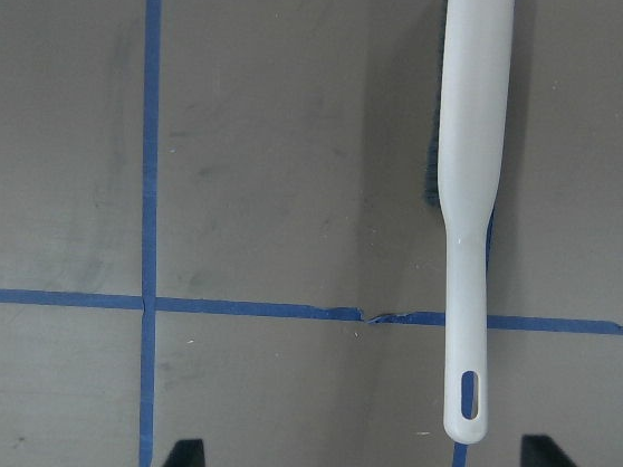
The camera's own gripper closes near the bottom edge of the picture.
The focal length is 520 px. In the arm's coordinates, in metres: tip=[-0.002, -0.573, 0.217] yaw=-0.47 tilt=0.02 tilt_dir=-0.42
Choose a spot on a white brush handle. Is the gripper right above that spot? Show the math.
White brush handle: pixel (479, 18)
Where the gripper would land: (332, 314)
Offset right in the picture ~ 0.084 m
Offset up in the picture ~ 0.184 m
Picture right, in the arm's axes = (cos(yaw), sin(yaw)) = (cos(-0.47), sin(-0.47)) = (0.892, -0.453)
Picture up, in the arm's axes = (-sin(yaw), cos(yaw)) = (0.453, 0.892)
Move = offset right * picture right + offset up * picture up = 0.084 * (0.892, -0.453) + 0.184 * (0.453, 0.892) = (0.158, 0.126) m
Goal = tip + move = (-0.002, -0.573) + (0.158, 0.126) = (0.156, -0.447) m
Length of the move = sqrt(0.158**2 + 0.126**2) = 0.202 m
Lined up (within 0.02 m)? 0.202 >= 0.02, so no
